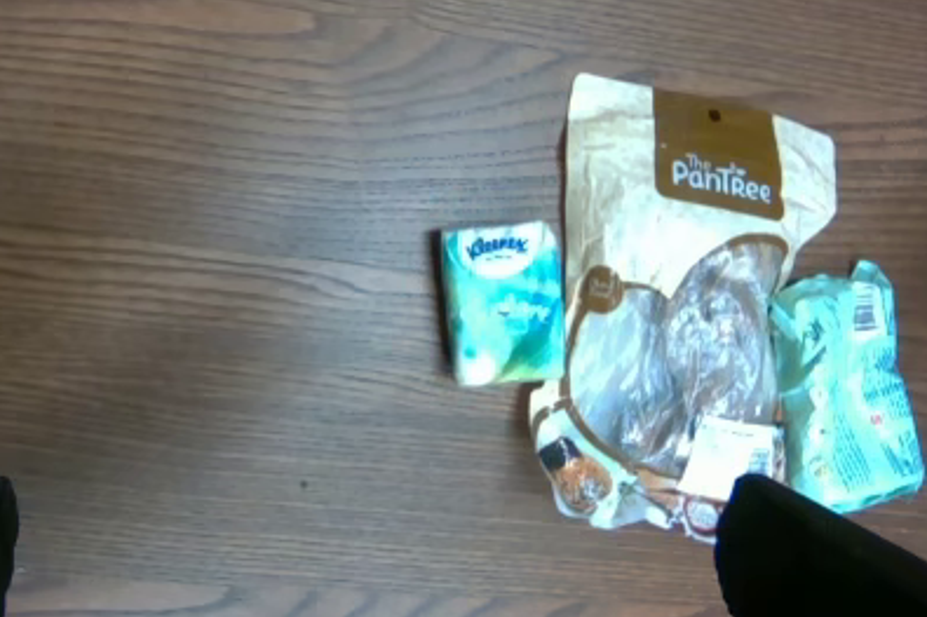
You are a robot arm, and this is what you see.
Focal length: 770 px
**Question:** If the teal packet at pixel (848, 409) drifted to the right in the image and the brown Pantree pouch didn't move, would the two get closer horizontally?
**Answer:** No.

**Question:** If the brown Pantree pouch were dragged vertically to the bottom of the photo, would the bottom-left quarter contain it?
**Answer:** No.

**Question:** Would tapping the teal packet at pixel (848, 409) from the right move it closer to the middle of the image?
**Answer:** Yes.

